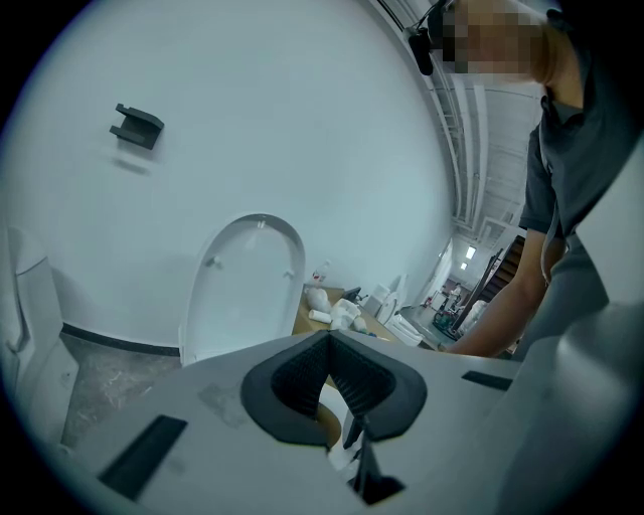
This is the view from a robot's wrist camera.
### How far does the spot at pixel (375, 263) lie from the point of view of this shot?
Approximately 47 in.

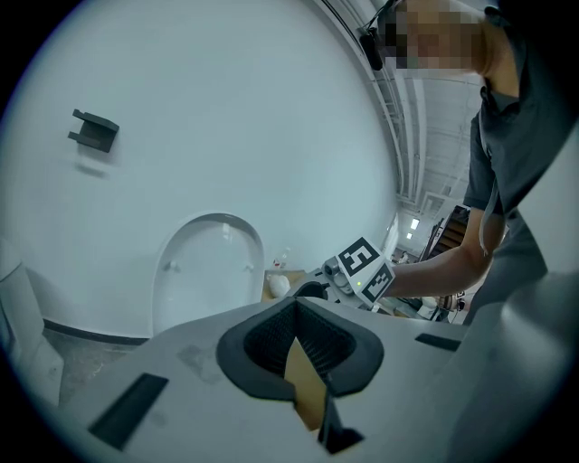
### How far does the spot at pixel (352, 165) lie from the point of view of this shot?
Approximately 38 in.

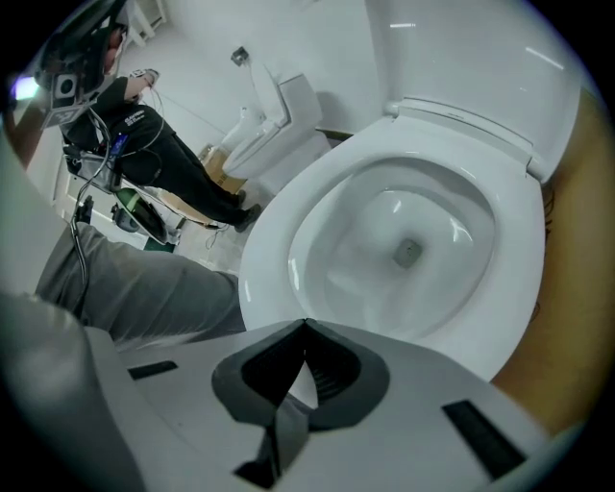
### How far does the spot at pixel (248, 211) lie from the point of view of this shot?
Approximately 42 in.

